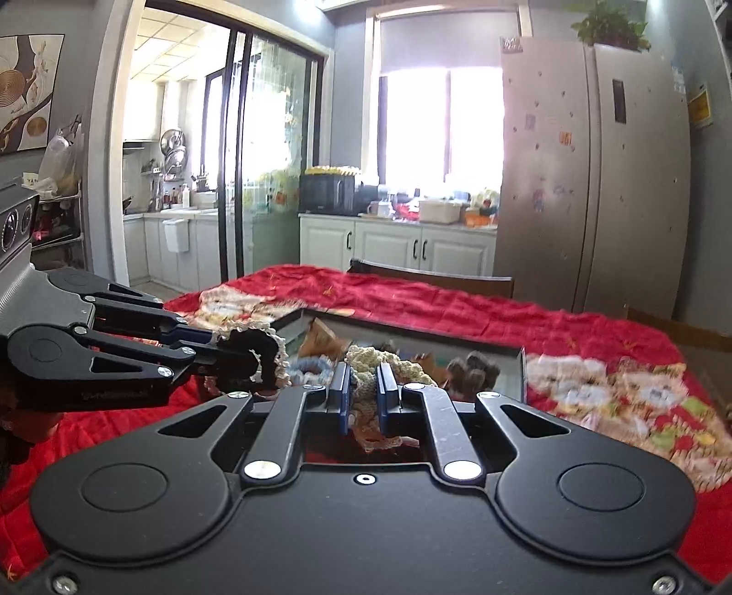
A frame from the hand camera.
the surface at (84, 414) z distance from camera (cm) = 26
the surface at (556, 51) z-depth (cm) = 105
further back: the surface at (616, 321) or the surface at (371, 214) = surface at (371, 214)
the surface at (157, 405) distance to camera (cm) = 14
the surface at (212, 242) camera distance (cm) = 260
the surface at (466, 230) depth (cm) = 183
